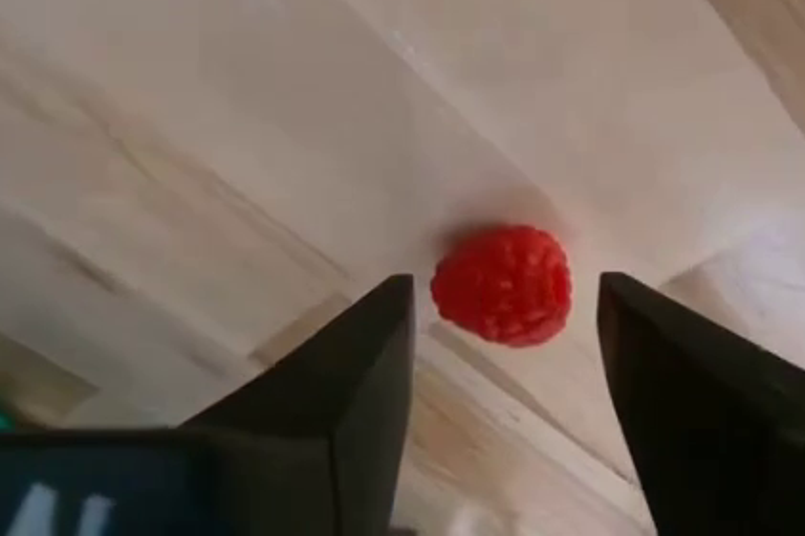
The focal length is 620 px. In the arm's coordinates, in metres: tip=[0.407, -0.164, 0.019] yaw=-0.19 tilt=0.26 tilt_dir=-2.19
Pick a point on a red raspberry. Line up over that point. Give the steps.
Red raspberry: pixel (503, 286)
Spot straight below the gripper: (516, 266)
Offset right in the image ≈ -0.002 m
Offset up in the image ≈ -0.004 m
Image right, in the arm's axes = (cos(yaw), sin(yaw)) = (cos(-0.19), sin(-0.19)) = (0.982, -0.189)
Image up, in the arm's axes = (-sin(yaw), cos(yaw)) = (0.189, 0.982)
Move = offset right · image right + offset up · image up = -0.002 · (0.982, -0.189) + (-0.004) · (0.189, 0.982) = (-0.003, -0.004) m
Target = tip + move = (0.407, -0.164) + (-0.003, -0.004) = (0.404, -0.168) m
Distance to move = √((-0.003)² + (-0.004)²) = 0.005 m
Lined up already (within 0.02 m)? 0.005 < 0.02, so yes
